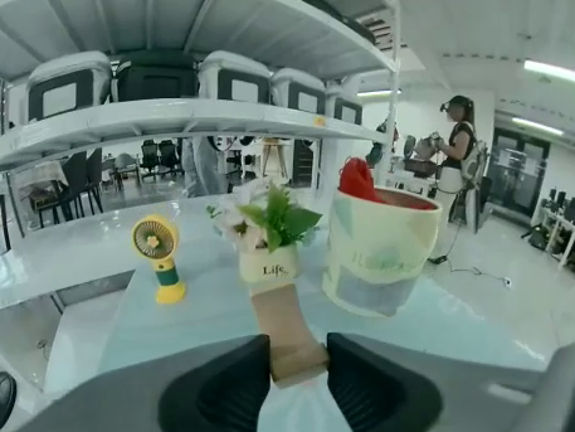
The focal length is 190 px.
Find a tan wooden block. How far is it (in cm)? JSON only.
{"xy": [290, 331], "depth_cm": 10.4}
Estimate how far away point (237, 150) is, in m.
3.793
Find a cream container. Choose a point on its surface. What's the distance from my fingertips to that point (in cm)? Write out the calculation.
Where the fingertips would meet: pixel (311, 331), depth ≈ 11.0 cm
Cream container: pixel (381, 266), depth ≈ 25.2 cm
Ahead = object depth - fingertip depth = 25.2 - 11.0 = 14.2 cm
Right of the fingertips ≈ 10.9 cm
Down from the fingertips ≈ -2.2 cm
Total distance = √(ahead² + right² + down²) = √(14.2² + 10.9² + (-2.2)²) = 18.0 cm
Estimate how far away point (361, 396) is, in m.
0.068
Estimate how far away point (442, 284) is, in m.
1.427
